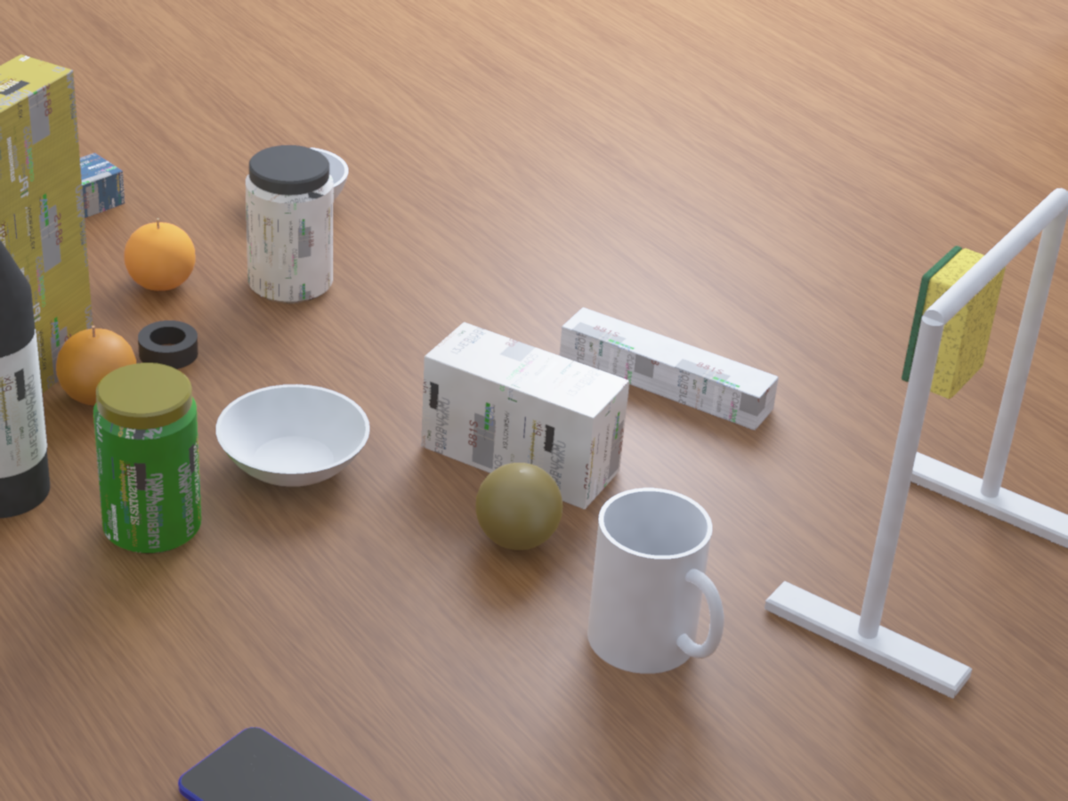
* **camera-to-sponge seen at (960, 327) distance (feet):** 4.6
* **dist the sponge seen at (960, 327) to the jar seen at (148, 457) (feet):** 2.0
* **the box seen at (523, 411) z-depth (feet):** 5.2
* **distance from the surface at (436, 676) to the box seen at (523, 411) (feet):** 0.8
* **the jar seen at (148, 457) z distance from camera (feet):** 4.8
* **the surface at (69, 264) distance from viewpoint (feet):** 5.5
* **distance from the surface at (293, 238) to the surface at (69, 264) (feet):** 0.7
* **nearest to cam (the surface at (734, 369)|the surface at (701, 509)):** surface at (701, 509)
